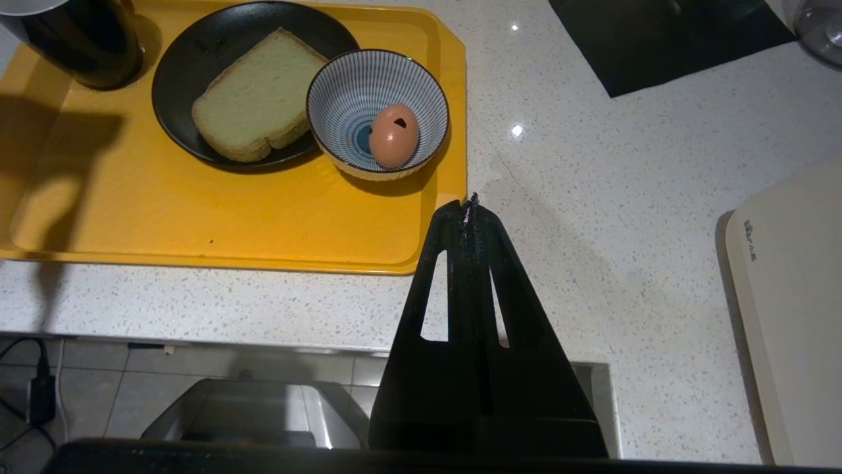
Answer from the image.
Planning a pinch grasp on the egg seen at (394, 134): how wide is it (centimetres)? 4.0 centimetres
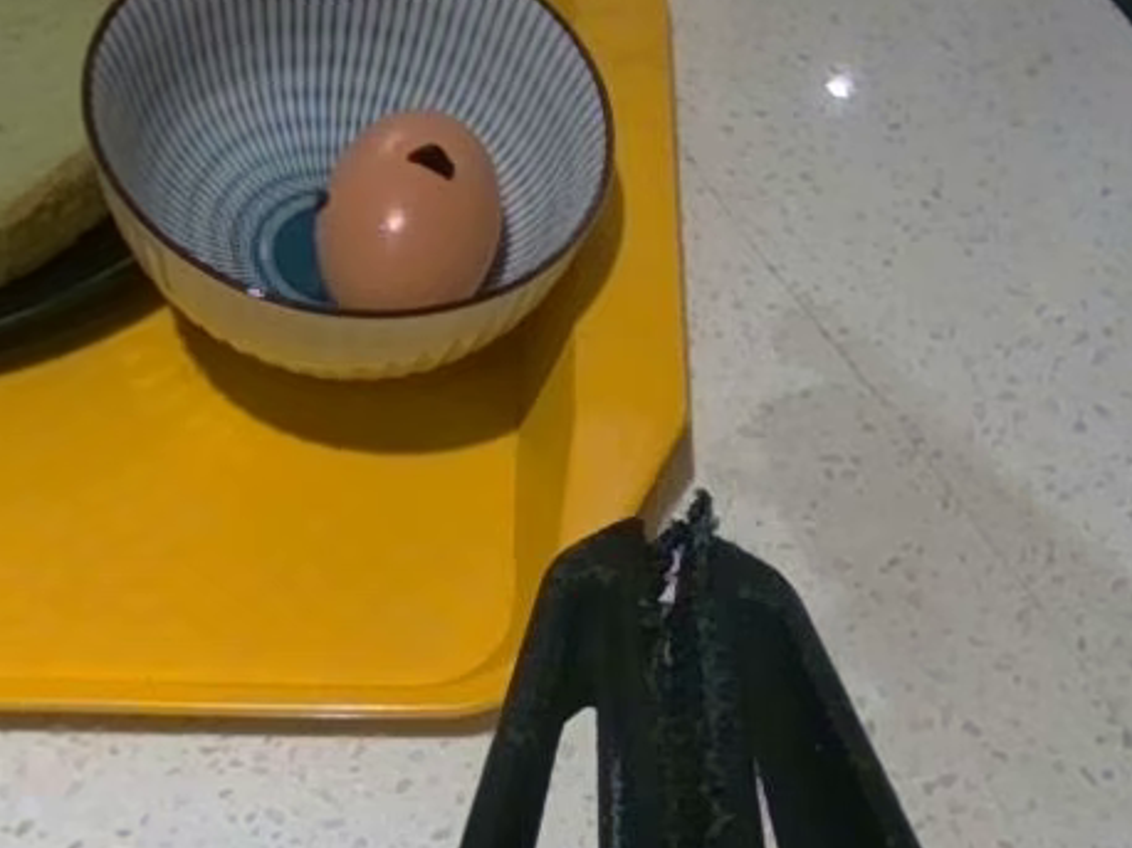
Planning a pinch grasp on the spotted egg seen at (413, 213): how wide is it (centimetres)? 4.2 centimetres
